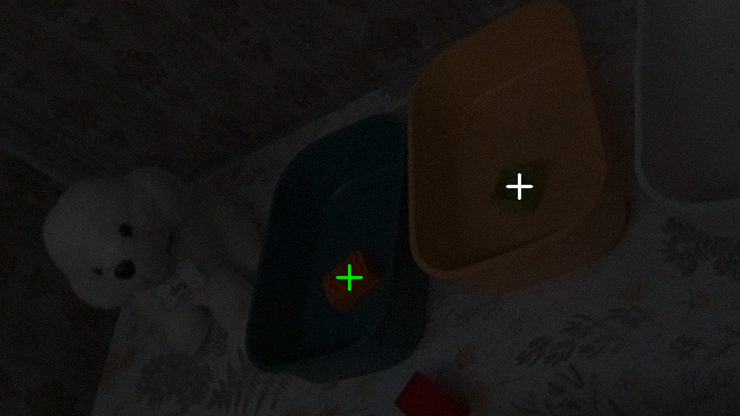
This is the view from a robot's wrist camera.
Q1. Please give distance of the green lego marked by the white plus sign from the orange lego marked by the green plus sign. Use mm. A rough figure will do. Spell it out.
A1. One hundred seventy-eight millimetres

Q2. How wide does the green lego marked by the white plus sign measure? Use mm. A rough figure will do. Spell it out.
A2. Forty millimetres

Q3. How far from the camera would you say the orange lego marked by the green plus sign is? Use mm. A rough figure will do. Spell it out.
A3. Six hundred seventy-eight millimetres

